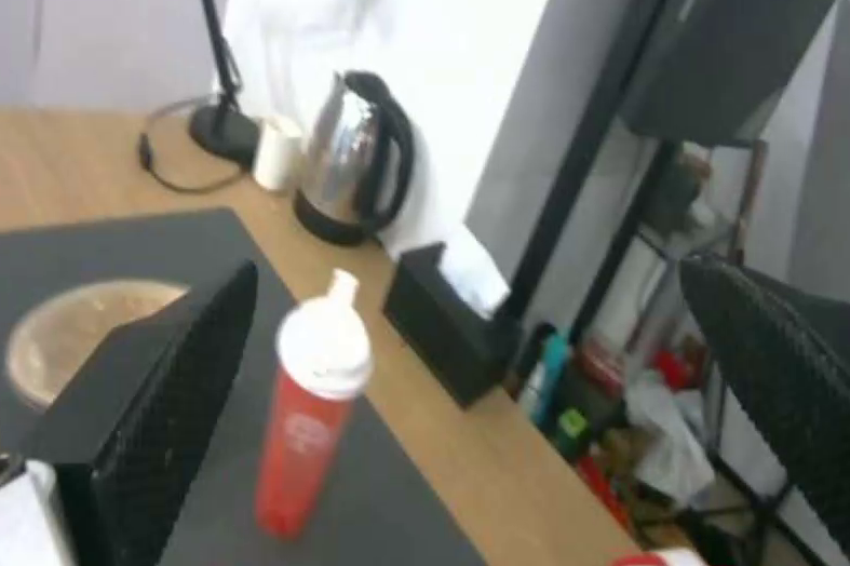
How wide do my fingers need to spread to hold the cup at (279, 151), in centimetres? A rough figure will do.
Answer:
approximately 8 cm
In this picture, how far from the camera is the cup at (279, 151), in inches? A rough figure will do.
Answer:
approximately 39 in
